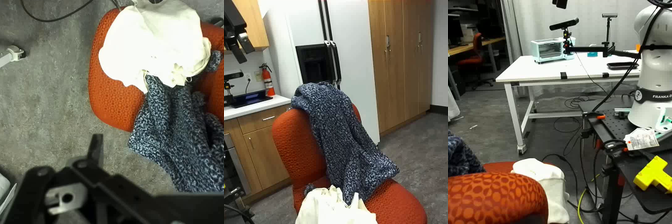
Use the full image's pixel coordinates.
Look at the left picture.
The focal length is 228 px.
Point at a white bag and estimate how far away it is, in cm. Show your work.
Position in the image: (152, 46)
Opposite edges: (113, 21), (200, 71)
Size in the image = sqrt((200 - 113)**2 + (71 - 21)**2) = 100 px
Actual size ~ 34.1 cm
Distance from the camera = focal length * actual size / size in the image = 228 * 34.1 / 100 = 77.7 cm
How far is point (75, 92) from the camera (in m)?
1.58
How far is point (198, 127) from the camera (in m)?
0.59
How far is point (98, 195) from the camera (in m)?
0.10
